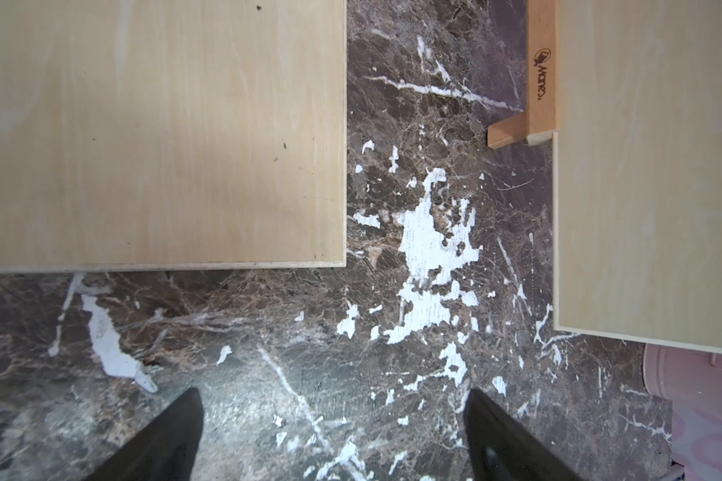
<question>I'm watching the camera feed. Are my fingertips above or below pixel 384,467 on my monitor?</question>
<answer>Above</answer>
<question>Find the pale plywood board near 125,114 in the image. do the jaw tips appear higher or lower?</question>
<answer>Lower</answer>
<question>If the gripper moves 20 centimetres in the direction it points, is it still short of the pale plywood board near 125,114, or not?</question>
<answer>No</answer>
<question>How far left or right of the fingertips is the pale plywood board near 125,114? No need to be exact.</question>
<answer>0.10 metres to the left</answer>
